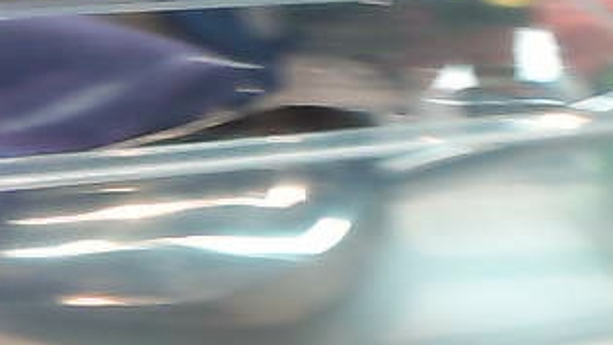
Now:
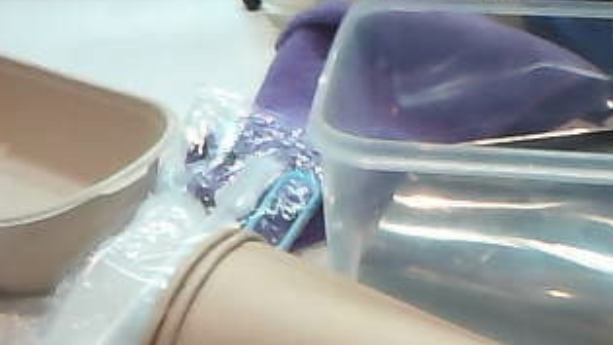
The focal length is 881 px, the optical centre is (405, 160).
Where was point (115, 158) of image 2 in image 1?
out of view
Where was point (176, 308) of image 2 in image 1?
out of view
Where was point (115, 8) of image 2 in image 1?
out of view
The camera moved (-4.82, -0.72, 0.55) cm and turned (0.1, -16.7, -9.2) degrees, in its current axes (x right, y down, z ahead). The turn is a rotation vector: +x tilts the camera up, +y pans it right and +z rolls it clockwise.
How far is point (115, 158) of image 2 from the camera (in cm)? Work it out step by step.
In image 1: out of view, so can't triangulate
Estimated depth: about 41.7 cm
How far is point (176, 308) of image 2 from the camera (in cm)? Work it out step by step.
In image 1: out of view, so can't triangulate
Estimated depth: about 25.0 cm
